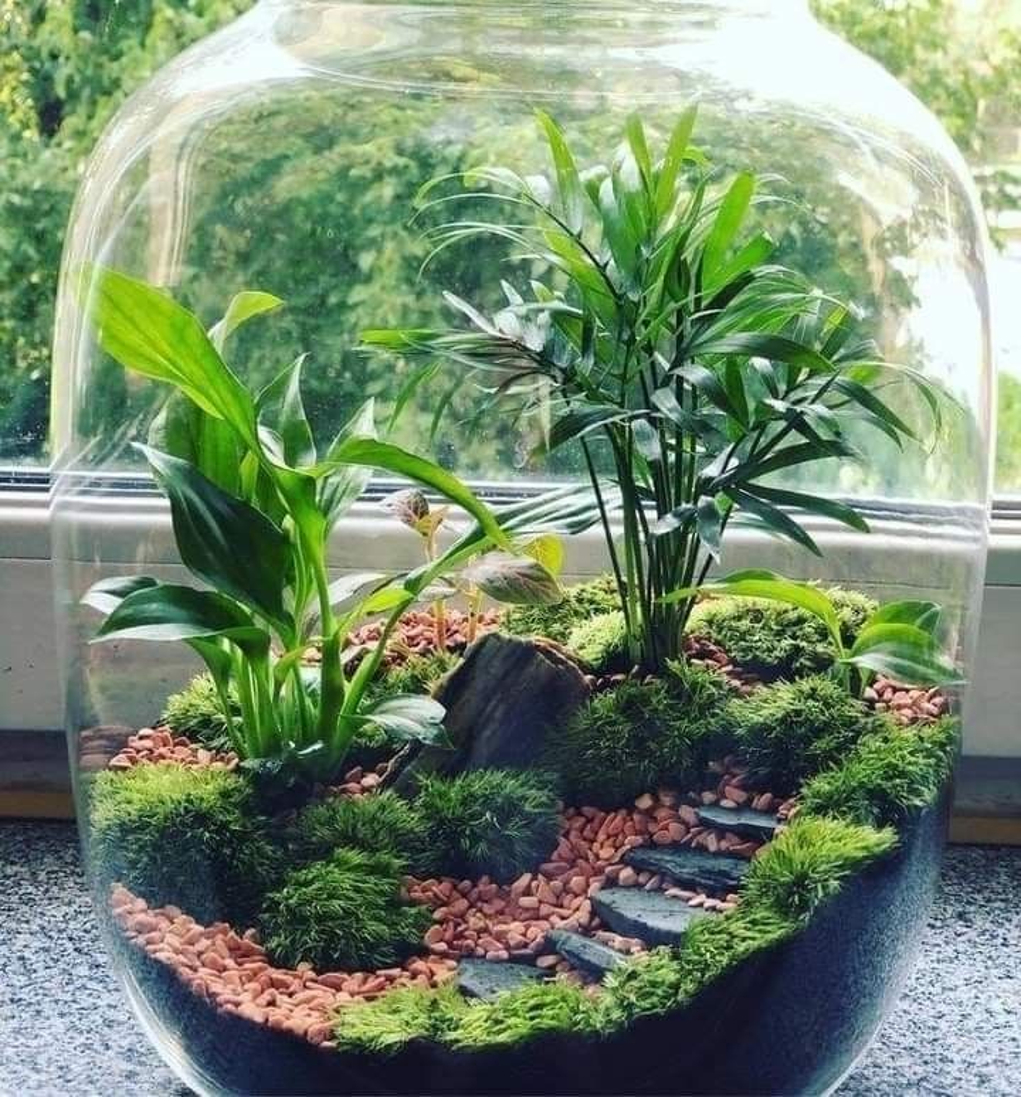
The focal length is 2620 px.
Seen from the camera, the moss mound at x=183, y=839 lies at a depth of 0.83 m.
The distance from the moss mound at x=183, y=839 to the green leaf at x=416, y=474 is 0.14 m.
The vector from the surface at x=467, y=641 to the slate stepping stone at x=691, y=866 has a length of 0.11 m.
From the viewpoint of this photo, the green leaf at x=416, y=474 is 0.81 m away.
From where the picture was taken, the surface at x=197, y=435 is about 0.85 m away.
The slate stepping stone at x=691, y=866 is at a depth of 0.82 m.
In this image, the depth of the surface at x=467, y=641 is roughly 0.87 m.
